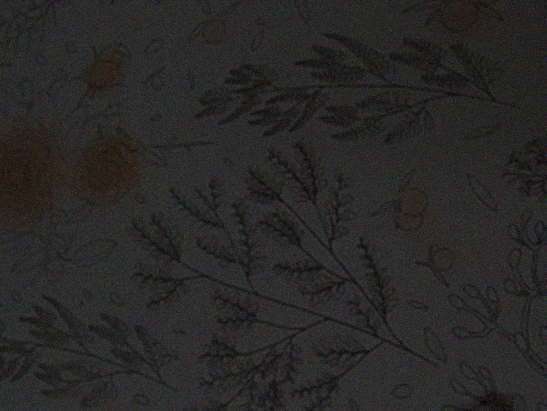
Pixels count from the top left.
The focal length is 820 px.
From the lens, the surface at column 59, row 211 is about 12.4 inches away.
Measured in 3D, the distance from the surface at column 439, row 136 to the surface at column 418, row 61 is 1.0 inches.
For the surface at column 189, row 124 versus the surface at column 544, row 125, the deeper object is the surface at column 189, row 124.
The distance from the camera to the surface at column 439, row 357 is 9.4 inches.
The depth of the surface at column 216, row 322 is 10.9 inches.
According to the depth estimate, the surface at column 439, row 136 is 9.8 inches from the camera.
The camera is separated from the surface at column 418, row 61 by 10.1 inches.
